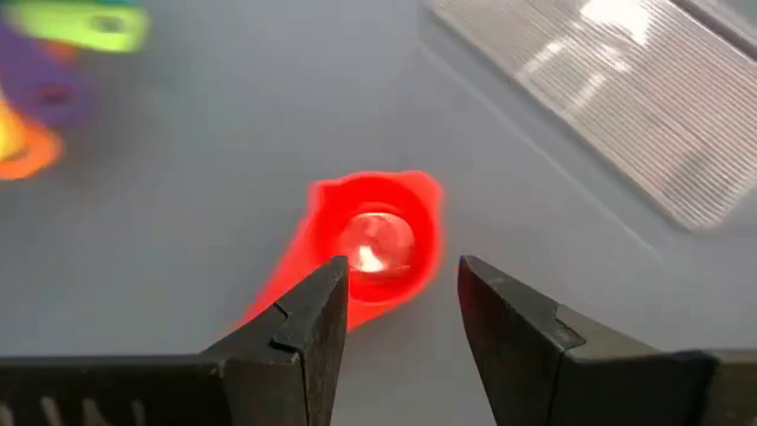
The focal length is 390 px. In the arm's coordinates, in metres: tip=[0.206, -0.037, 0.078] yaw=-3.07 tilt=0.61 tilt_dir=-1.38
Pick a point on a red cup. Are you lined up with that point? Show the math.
Red cup: pixel (373, 241)
Spot straight below the gripper: (412, 292)
Gap right in the picture ≈ -0.017 m
Gap up in the picture ≈ 0.023 m
Picture right, in the arm's axes = (cos(yaw), sin(yaw)) = (cos(-3.07), sin(-3.07)) = (-0.997, -0.072)
Picture up, in the arm's axes = (-sin(yaw), cos(yaw)) = (0.072, -0.997)
Move = gap right * picture right + gap up * picture up = -0.017 * (-0.997, -0.072) + 0.023 * (0.072, -0.997) = (0.019, -0.022) m
Goal = tip + move = (0.206, -0.037) + (0.019, -0.022) = (0.225, -0.059) m
Distance to move = sqrt(0.019^2 + (-0.022)^2) = 0.029 m
Lined up (within 0.02 m)? 0.029 >= 0.02, so no
